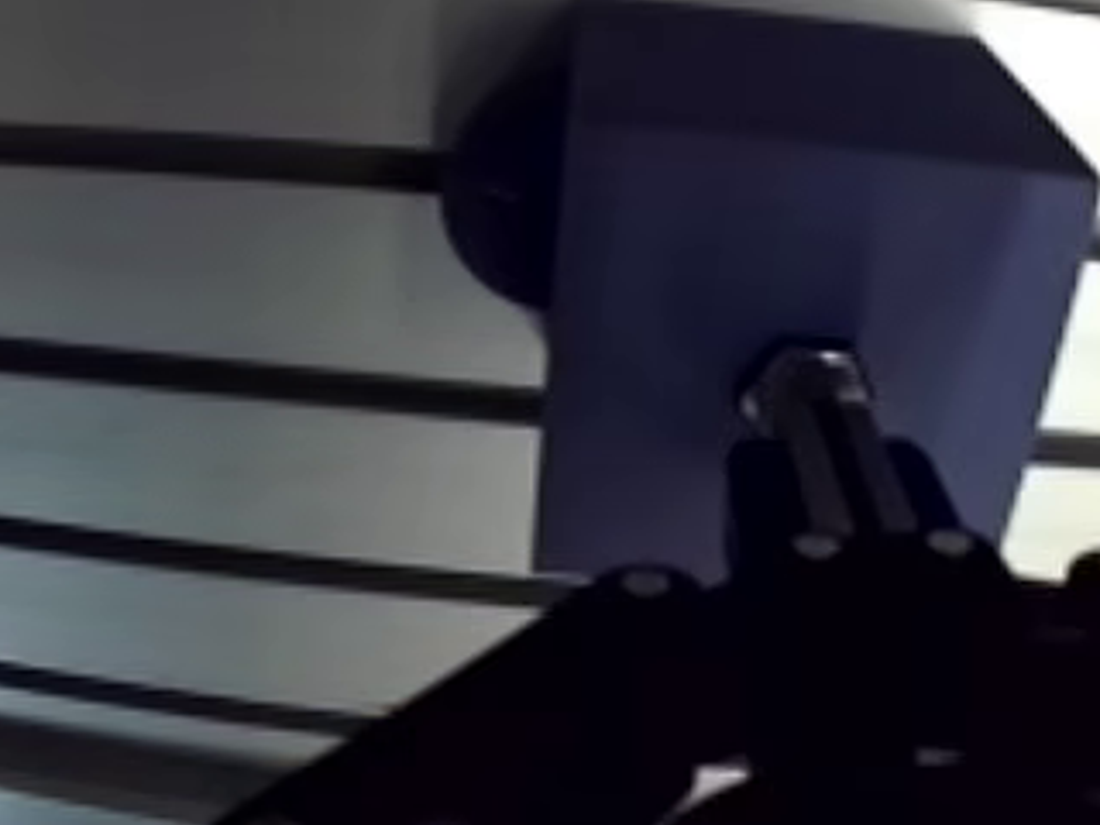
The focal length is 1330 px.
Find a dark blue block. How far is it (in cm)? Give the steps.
Pixel: (833, 190)
Edges: (551, 286), (1070, 302)
Size in pixels = √((1070 - 551)² + (302 - 286)²) = 519 px
True size ≈ 7.4 cm
Distance from the camera = focal length · true size / size in pixels = 1330 · 7.4 / 519 = 19.0 cm
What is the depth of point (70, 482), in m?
0.286
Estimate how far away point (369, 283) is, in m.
0.260
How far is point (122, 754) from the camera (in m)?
0.330
